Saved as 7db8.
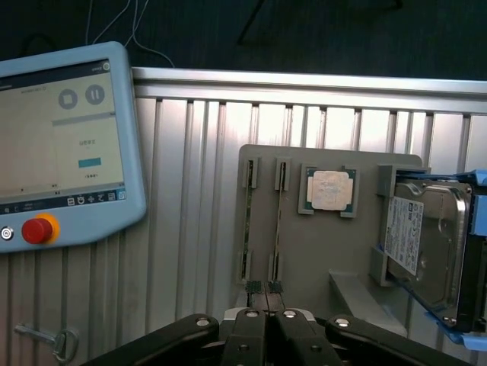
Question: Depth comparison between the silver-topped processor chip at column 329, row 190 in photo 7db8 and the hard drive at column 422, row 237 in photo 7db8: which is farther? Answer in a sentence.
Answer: As for the silver-topped processor chip at column 329, row 190 in photo 7db8 and the hard drive at column 422, row 237 in photo 7db8, the farther away is the silver-topped processor chip.

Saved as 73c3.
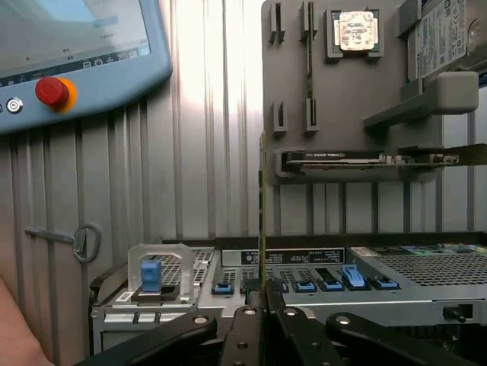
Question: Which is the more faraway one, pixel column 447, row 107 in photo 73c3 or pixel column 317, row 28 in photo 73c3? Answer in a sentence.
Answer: Depth comparison of pixel column 447, row 107 in photo 73c3 and pixel column 317, row 28 in photo 73c3: the farther is pixel column 317, row 28 in photo 73c3.

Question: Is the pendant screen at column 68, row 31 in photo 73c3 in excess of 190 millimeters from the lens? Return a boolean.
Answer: True

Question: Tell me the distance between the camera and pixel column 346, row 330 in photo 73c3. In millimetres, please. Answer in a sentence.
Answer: The distance from the camera to pixel column 346, row 330 in photo 73c3 is 93 millimeters.

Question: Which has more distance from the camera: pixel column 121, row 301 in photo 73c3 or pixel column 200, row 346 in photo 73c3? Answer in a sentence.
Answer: Of the pair pixel column 200, row 346 in photo 73c3 and pixel column 121, row 301 in photo 73c3, the one farther out is pixel column 121, row 301 in photo 73c3.

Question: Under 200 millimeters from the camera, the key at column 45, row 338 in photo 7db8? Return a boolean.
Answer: False

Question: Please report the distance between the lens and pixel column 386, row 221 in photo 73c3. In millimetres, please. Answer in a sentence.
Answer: The z-distance from the camera to pixel column 386, row 221 in photo 73c3 is 364 millimeters.

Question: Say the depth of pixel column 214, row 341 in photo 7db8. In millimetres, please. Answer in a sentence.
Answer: Pixel column 214, row 341 in photo 7db8 sits 102 millimeters from the camera.

